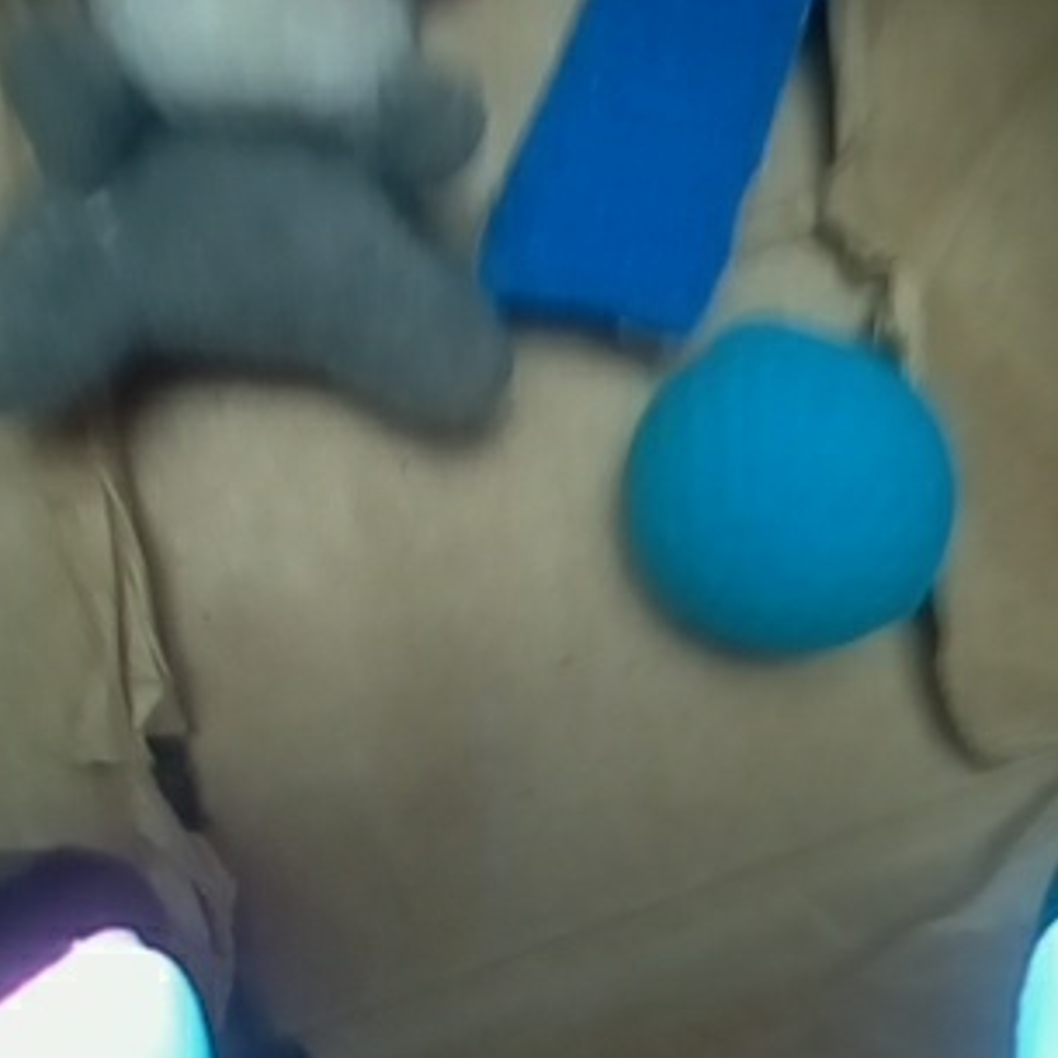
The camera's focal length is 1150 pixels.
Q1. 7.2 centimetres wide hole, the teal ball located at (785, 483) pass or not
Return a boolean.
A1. True

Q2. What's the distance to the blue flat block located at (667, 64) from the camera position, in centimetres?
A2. 13.6 centimetres

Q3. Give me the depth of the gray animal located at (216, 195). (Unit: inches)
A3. 4.5 inches

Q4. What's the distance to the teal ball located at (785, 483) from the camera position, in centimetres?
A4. 13.1 centimetres

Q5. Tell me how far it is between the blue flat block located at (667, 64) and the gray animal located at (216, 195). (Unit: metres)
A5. 0.057 metres

